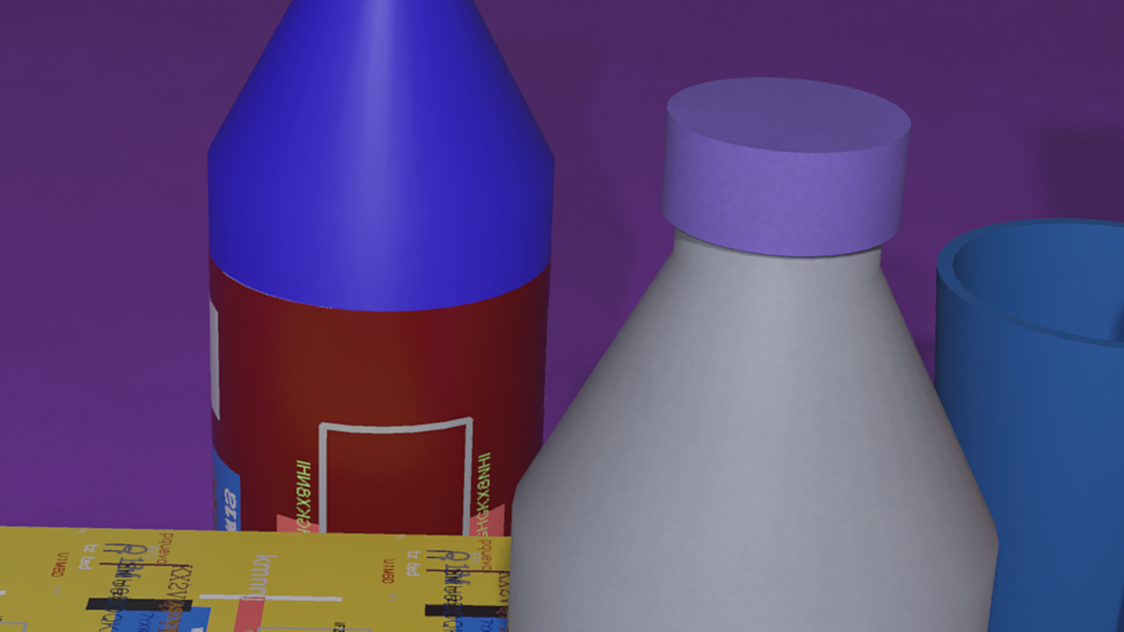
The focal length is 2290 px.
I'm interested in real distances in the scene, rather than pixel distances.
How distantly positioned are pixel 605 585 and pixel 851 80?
672 mm

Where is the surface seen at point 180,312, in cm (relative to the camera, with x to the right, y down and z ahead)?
(-11.3, -0.1, 68.2)

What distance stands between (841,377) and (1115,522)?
0.16 metres

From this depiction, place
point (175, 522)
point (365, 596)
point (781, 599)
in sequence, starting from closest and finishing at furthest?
point (781, 599) < point (365, 596) < point (175, 522)

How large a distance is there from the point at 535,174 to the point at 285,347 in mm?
55

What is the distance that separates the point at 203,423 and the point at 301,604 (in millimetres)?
231

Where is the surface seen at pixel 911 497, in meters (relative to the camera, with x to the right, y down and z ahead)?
(0.043, 0.022, 0.282)

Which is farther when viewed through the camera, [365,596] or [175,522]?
[175,522]

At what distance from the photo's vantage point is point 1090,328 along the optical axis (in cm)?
46.7

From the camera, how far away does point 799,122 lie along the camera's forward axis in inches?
10.99

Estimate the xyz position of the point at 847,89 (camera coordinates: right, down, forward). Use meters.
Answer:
(0.036, -0.029, 0.293)

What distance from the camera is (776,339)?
0.910ft

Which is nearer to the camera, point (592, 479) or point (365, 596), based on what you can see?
point (592, 479)

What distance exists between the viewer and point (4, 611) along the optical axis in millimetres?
382

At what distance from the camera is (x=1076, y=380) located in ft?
1.34

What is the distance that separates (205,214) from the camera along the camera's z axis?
2.486ft

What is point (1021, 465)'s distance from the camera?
0.42 metres

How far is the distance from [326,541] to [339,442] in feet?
0.07

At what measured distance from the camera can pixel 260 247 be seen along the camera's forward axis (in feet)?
1.35

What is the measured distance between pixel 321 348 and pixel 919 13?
667 millimetres

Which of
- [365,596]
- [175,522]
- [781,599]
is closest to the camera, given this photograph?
[781,599]

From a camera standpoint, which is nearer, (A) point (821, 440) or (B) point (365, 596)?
(A) point (821, 440)

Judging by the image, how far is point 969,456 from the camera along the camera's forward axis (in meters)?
0.43
